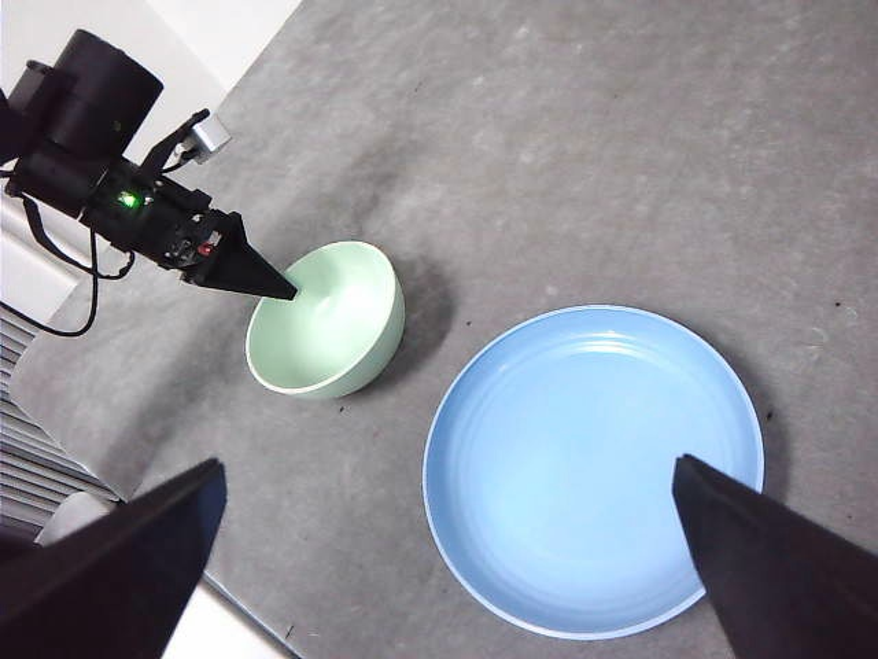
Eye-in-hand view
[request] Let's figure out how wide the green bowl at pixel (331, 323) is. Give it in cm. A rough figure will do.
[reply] approx. 13 cm
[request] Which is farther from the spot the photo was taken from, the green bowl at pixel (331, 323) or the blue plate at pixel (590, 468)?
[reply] the green bowl
